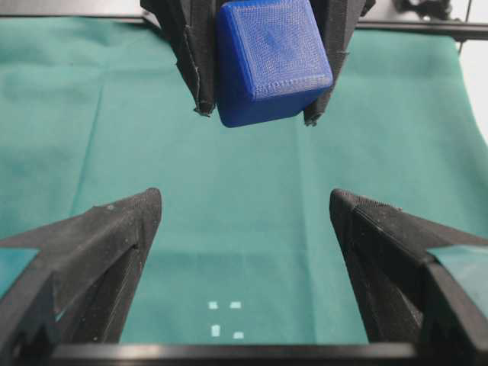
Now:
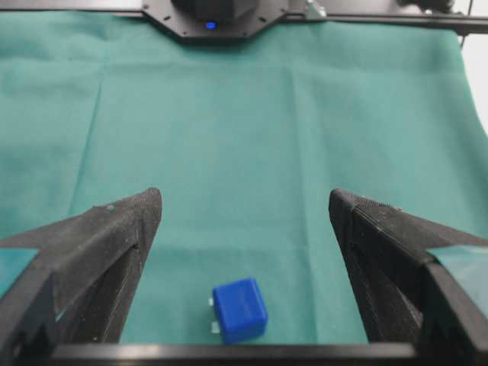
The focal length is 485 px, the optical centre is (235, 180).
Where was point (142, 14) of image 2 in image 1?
[142, 20]
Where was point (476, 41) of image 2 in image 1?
[475, 47]
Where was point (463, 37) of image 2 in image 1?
[460, 43]
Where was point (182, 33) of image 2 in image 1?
hidden
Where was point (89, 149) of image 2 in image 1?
[89, 153]
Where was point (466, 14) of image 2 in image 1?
[464, 20]
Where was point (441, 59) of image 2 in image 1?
[439, 64]
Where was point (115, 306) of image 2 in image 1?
on the gripper
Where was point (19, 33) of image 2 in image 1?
[20, 39]
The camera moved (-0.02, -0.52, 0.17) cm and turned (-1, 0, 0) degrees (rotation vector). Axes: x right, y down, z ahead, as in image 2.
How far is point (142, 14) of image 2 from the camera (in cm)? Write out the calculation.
Match in image 1: (142, 20)
Lens distortion: small
Corrected for the turn = (142, 20) rotated by (1, 0, 0) degrees = (141, 11)
Parallax in y = 11 - 14 = -3 px, too small to triangulate
Depth by eye ≈ 66.2 cm
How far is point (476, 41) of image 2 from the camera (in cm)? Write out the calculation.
Match in image 1: (475, 47)
Lens distortion: small
Corrected for the turn = (475, 47) rotated by (1, 0, 0) degrees = (476, 38)
Parallax in y = 38 - 41 = -3 px, too small to triangulate
Depth by eye ≈ 67.2 cm
